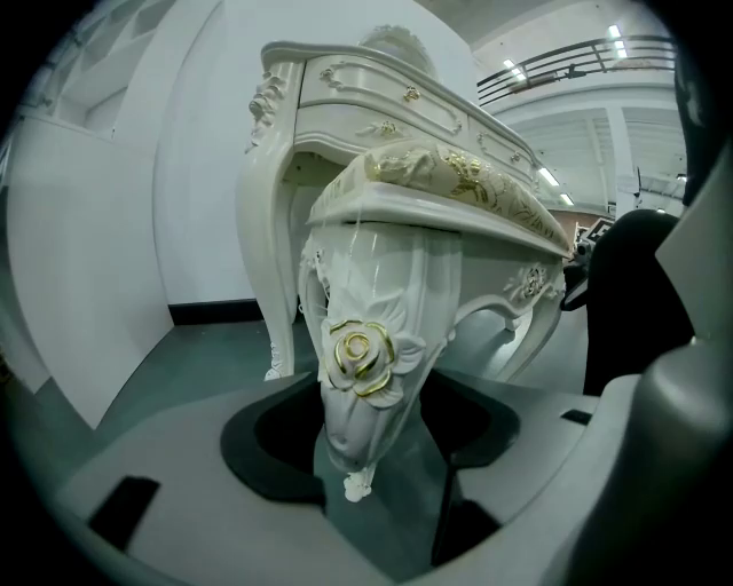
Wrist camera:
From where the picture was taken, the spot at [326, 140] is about 22.9 cm away.
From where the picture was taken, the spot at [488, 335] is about 62.1 cm away.
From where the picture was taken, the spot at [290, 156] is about 23.3 cm away.
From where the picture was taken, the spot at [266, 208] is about 23.6 cm away.
